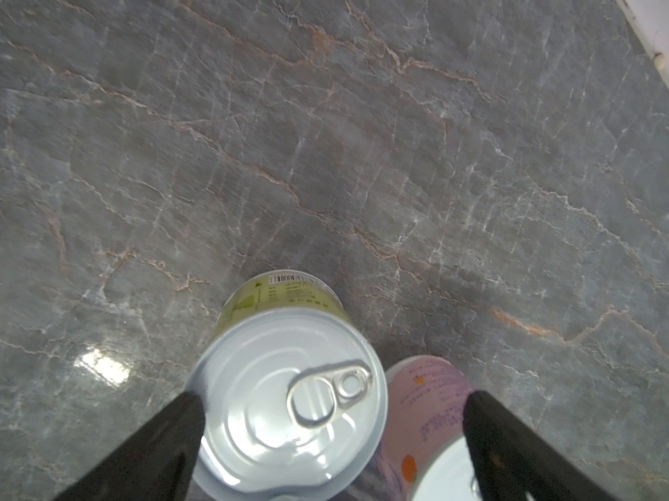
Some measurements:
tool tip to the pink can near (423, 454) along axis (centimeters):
1
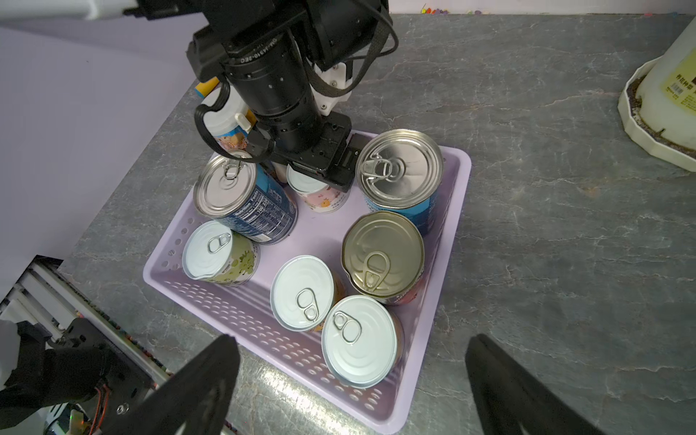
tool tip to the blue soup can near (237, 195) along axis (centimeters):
19
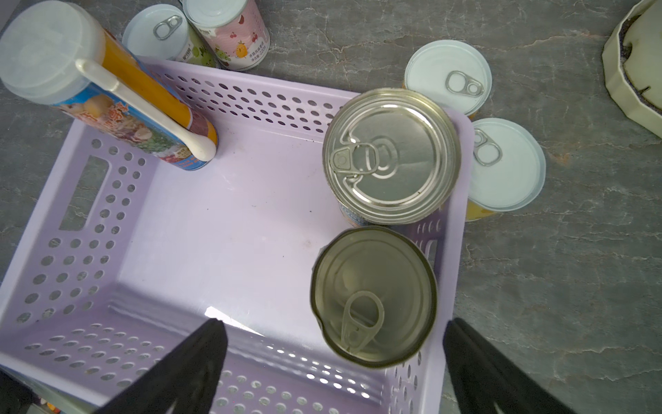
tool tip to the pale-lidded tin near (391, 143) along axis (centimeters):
8
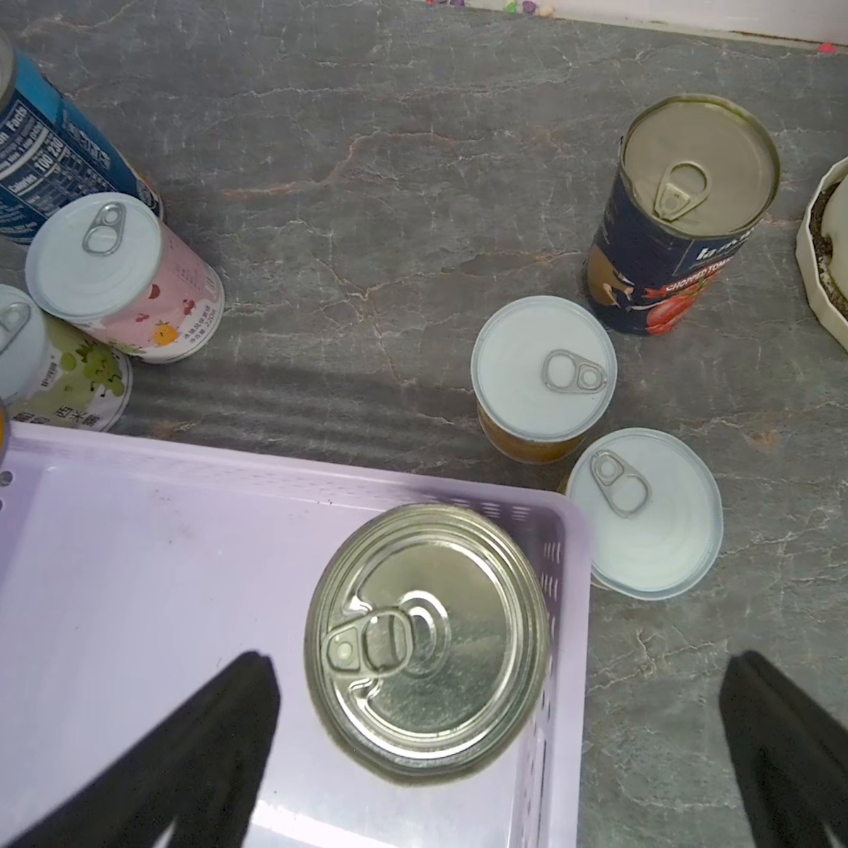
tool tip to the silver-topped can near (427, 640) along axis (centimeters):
5
